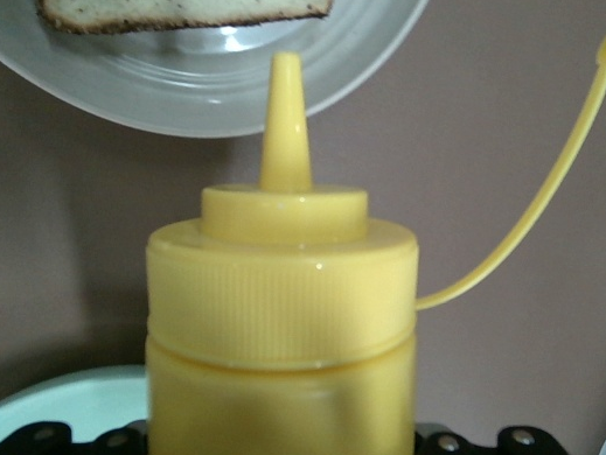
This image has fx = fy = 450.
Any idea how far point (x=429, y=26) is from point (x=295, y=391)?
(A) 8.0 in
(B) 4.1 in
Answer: (A) 8.0 in
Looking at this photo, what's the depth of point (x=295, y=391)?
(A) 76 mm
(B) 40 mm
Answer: (A) 76 mm
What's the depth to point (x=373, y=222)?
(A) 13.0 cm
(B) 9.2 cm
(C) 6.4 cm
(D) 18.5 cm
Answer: (D) 18.5 cm
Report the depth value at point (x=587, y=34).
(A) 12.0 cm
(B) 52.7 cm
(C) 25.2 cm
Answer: (C) 25.2 cm
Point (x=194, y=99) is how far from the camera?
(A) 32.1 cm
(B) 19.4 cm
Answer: (B) 19.4 cm
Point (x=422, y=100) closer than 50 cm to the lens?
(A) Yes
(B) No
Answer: (A) Yes
